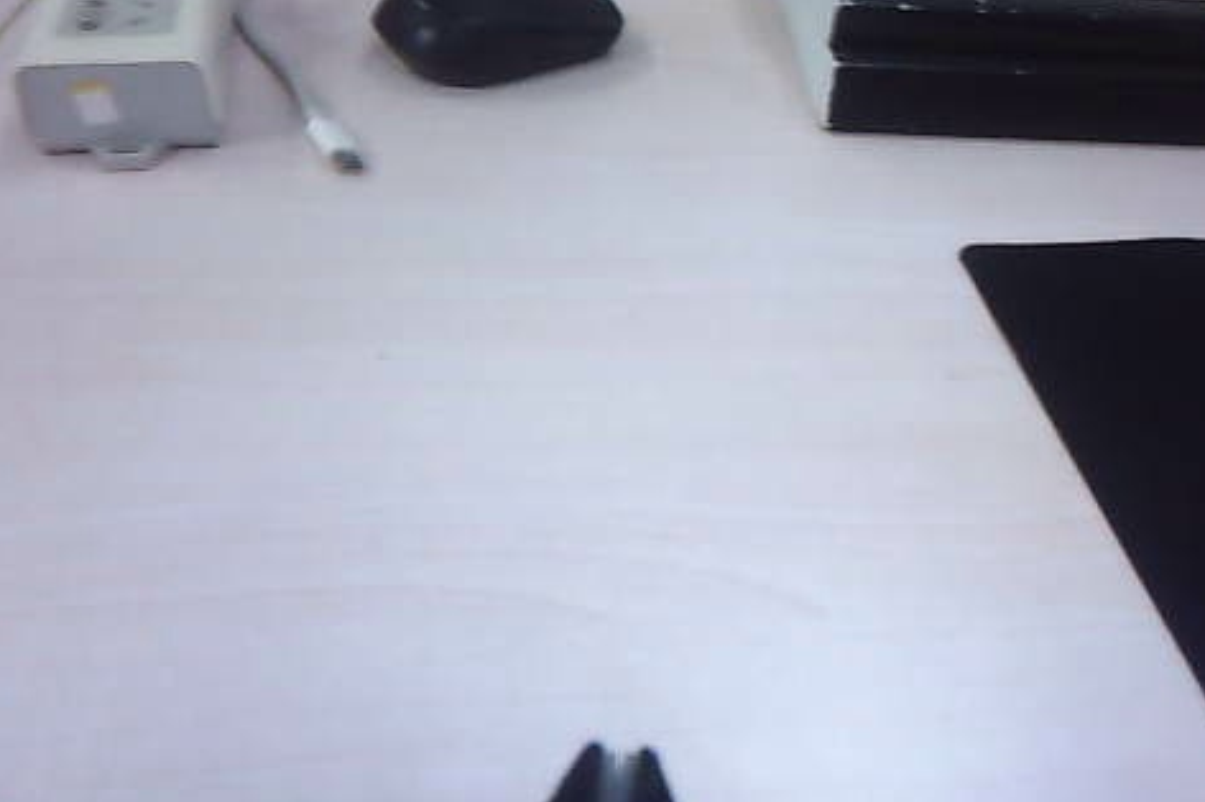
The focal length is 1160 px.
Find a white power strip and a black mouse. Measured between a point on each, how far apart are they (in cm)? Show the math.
White power strip: pixel (123, 62), depth ≈ 35.9 cm
Black mouse: pixel (463, 24), depth ≈ 42.6 cm
Gap across the image ≈ 9.3 cm
Depth gap = 42.6 - 35.9 = 6.7 cm
Total distance = sqrt(gap across the image^2 + depth gap^2) = sqrt(9.3^2 + 6.7^2) = 11.5 cm
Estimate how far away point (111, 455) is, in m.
0.28
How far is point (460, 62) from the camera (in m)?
0.43
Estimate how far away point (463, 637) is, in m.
0.25
